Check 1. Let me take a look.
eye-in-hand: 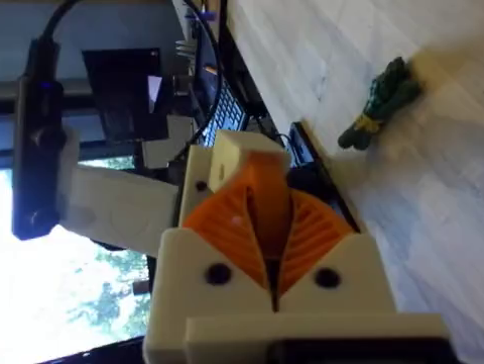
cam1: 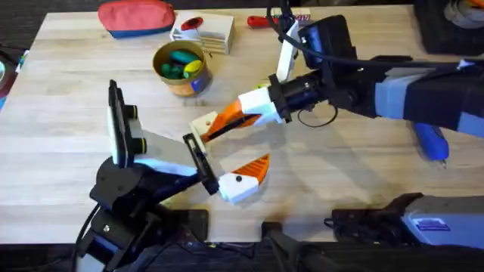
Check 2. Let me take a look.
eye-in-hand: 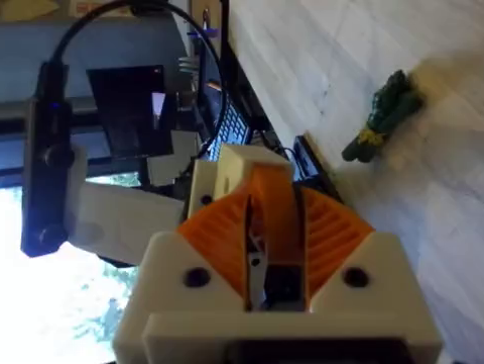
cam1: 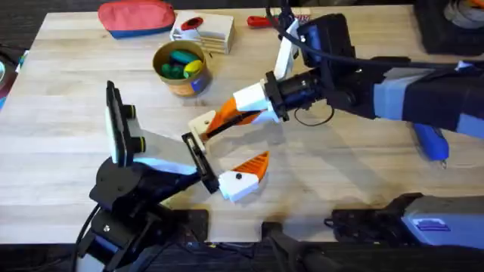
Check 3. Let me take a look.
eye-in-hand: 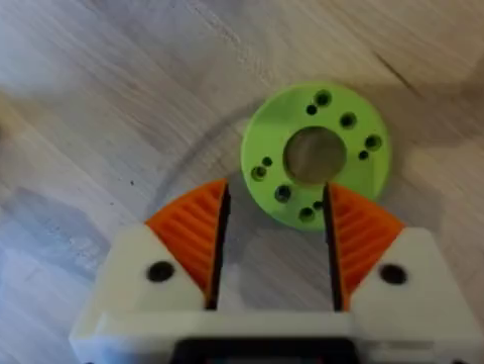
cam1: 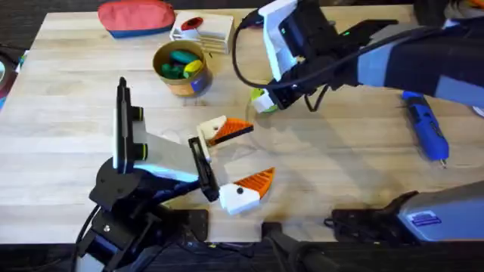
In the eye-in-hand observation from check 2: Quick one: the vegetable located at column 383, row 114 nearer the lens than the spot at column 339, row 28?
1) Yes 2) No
1
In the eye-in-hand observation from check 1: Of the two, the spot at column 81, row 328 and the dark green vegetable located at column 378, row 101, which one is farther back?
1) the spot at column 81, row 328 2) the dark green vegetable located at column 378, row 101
1
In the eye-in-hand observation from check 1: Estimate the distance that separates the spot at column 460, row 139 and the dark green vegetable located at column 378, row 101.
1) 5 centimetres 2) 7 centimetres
2
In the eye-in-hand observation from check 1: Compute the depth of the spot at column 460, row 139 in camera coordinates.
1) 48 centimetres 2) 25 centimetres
2
